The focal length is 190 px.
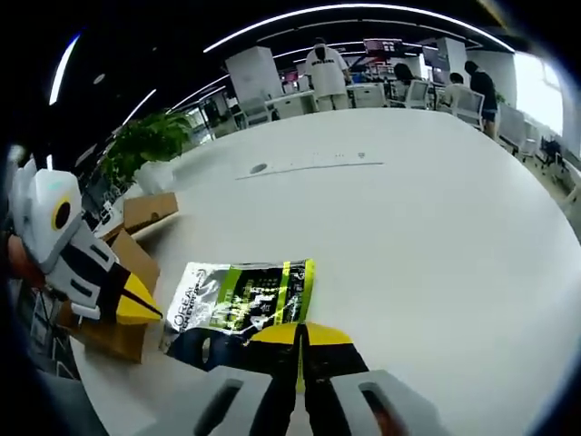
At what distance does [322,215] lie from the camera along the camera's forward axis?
0.229m

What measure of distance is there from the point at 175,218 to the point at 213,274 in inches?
8.97

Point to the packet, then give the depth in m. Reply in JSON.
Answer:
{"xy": [243, 295], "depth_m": 0.172}

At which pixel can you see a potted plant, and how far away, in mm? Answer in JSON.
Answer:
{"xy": [145, 145], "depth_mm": 406}

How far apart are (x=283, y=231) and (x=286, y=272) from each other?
6.0 centimetres

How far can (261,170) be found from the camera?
380 mm

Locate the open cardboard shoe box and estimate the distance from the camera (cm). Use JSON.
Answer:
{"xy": [137, 257], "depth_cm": 19.3}

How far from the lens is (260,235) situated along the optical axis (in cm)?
23.1

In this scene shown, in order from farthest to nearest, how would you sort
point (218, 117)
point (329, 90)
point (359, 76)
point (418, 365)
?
1. point (218, 117)
2. point (359, 76)
3. point (329, 90)
4. point (418, 365)

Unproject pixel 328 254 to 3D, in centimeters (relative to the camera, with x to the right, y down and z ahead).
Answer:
(2.7, 2.0, 18.6)

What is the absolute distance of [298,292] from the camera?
16.2cm

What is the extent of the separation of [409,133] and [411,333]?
46.8cm

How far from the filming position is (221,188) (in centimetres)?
37.3

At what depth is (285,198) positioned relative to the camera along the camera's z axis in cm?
27.7

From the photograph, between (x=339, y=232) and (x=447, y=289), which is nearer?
(x=447, y=289)

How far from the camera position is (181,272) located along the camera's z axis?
0.220 m

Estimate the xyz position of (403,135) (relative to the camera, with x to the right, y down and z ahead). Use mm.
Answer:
(250, -238, 371)

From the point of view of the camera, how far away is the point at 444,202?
19.3 cm

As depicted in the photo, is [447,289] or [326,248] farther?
[326,248]

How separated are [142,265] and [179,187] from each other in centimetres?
37.6
